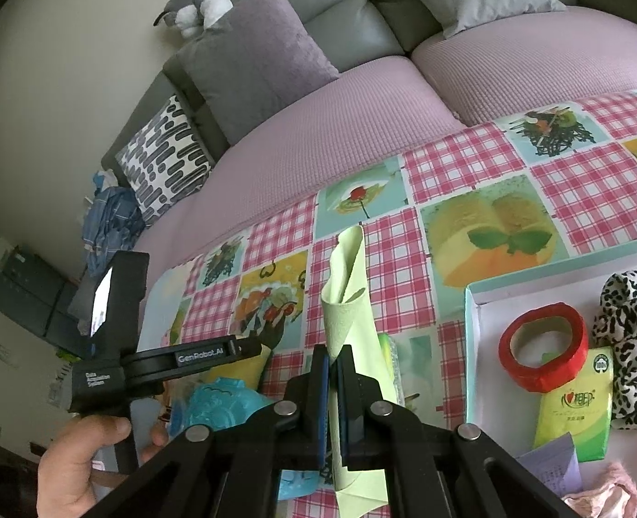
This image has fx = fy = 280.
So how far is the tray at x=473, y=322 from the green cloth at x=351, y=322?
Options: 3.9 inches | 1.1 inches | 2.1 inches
3.9 inches

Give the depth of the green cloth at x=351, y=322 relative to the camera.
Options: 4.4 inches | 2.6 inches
4.4 inches

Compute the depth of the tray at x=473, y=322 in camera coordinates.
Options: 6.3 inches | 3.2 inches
6.3 inches

